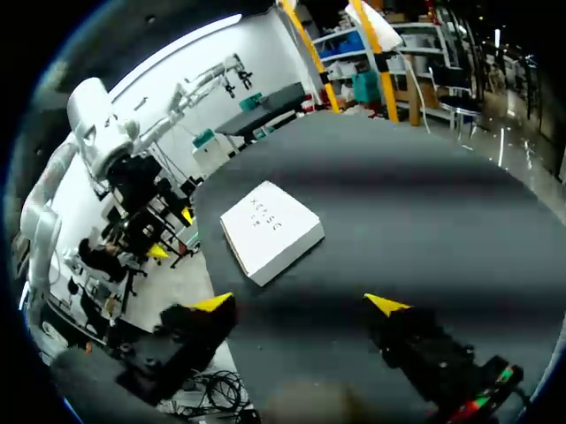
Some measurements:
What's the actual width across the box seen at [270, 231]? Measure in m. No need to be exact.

0.15 metres

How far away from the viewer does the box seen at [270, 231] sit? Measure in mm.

317 millimetres

